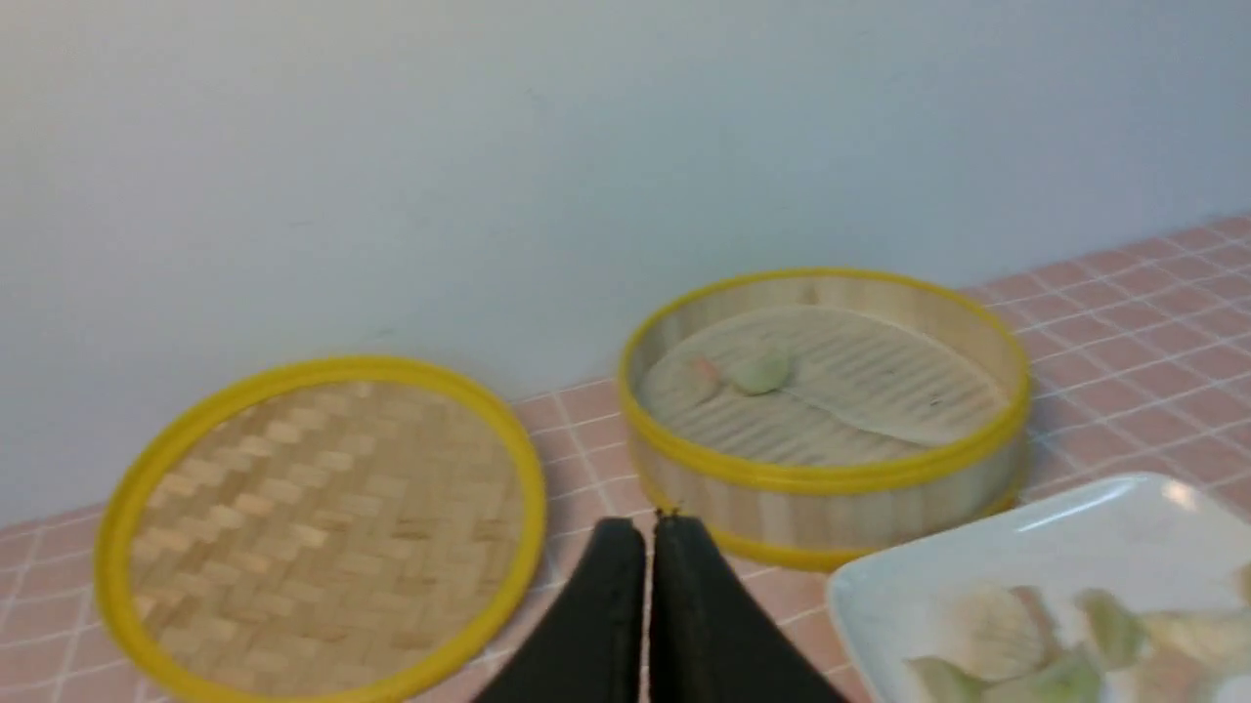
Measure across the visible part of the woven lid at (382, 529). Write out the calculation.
True size ~ 24.5 cm
Opposite edges: (131, 529), (541, 529)
Apparent size = 541 - 131 = 410 px
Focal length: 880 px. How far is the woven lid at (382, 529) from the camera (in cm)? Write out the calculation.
Depth = focal length * true size / apparent size = 880 * 24.5 / 410 = 52.6 cm
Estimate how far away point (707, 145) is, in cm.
64.1
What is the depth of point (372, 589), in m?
0.521
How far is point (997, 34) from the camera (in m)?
0.666
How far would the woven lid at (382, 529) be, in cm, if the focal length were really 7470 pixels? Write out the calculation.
Depth = focal length * true size / apparent size = 7470 * 24.5 / 410 = 446.4 cm
